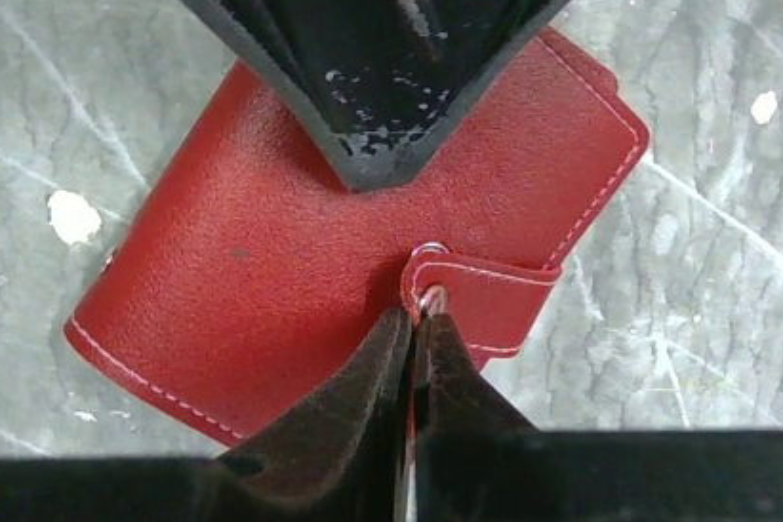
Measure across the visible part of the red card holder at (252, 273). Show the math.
Actual size ≈ 7.9 cm
Edges: (200, 119), (528, 330)
Size in the image = √((528 − 200)² + (330 − 119)²) = 390 px
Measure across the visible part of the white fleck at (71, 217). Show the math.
Actual size ≈ 1.1 cm
Edges: (51, 197), (91, 237)
Size in the image = √((91 − 51)² + (237 − 197)²) = 57 px
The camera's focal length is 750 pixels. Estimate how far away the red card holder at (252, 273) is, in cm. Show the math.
Distance from the camera = focal length × actual size / size in the image = 750 × 7.9 / 390 = 15.2 cm
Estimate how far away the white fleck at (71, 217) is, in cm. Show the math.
Distance from the camera = focal length × actual size / size in the image = 750 × 1.1 / 57 = 14.5 cm
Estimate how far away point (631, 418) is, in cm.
19.5
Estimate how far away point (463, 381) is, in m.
0.103
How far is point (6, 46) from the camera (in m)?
0.139
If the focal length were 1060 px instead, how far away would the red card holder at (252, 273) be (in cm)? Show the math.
Distance from the camera = focal length × actual size / size in the image = 1060 × 7.9 / 390 = 21.5 cm
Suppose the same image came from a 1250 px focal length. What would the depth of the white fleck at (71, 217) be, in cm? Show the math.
Distance from the camera = focal length × actual size / size in the image = 1250 × 1.1 / 57 = 24.1 cm
